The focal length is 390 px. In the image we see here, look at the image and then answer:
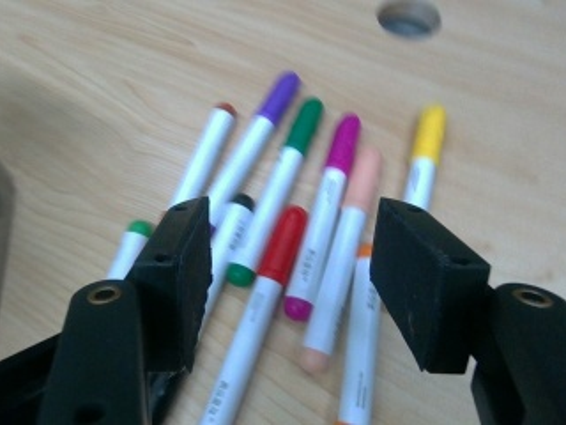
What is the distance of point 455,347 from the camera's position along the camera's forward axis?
80 mm

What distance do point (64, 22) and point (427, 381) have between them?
38.1 centimetres

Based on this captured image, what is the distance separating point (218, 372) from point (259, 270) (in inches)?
2.22

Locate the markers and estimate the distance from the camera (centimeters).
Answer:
(296, 231), 21.7 centimeters

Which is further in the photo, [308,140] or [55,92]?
[55,92]

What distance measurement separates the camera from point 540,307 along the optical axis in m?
0.070

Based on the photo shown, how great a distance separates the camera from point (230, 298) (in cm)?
21.3

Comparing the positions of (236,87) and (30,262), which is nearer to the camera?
(30,262)

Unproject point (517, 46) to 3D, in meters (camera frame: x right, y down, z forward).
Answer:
(0.175, -0.124, 0.300)

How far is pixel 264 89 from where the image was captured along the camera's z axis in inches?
11.08

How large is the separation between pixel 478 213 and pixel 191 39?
24.6 cm

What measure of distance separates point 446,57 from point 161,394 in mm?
294

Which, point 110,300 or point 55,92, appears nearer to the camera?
point 110,300

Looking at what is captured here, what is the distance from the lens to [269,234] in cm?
21.8

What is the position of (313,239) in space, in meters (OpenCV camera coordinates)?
(0.016, 0.015, 0.213)

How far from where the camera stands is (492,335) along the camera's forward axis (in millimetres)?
72

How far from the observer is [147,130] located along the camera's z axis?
10.43 inches

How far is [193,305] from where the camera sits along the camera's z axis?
3.31 inches
